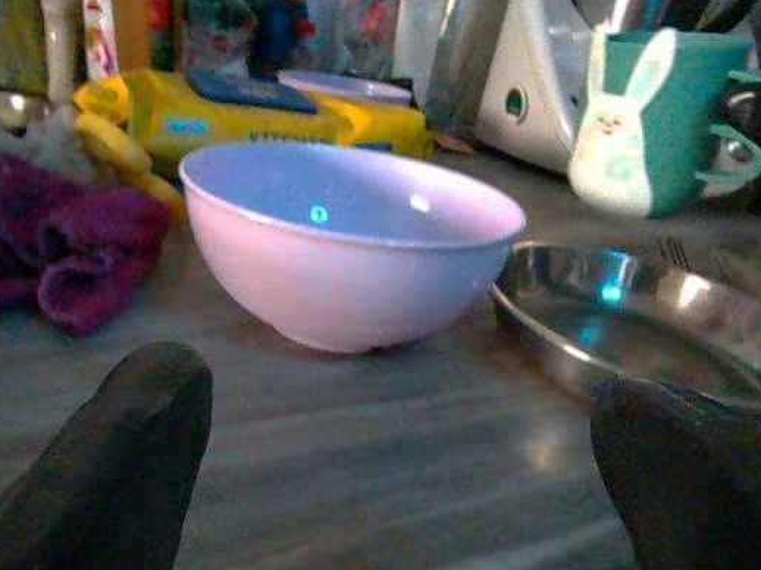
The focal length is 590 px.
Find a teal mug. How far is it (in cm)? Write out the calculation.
Pixel: (644, 154)
Opposite edges: (666, 28), (666, 213)
Apparent size = 213 - 28 = 185 px
Actual size ≈ 9.2 cm
Distance from the camera = focal length * actual size / apparent size = 590 * 9.2 / 185 = 29.3 cm
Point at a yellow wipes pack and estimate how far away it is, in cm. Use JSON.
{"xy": [174, 113], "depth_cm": 36.9}
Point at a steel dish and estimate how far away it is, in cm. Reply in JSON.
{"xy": [595, 313], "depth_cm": 30.7}
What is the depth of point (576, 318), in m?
0.298
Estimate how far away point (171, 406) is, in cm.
7.9
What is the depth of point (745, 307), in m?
0.297
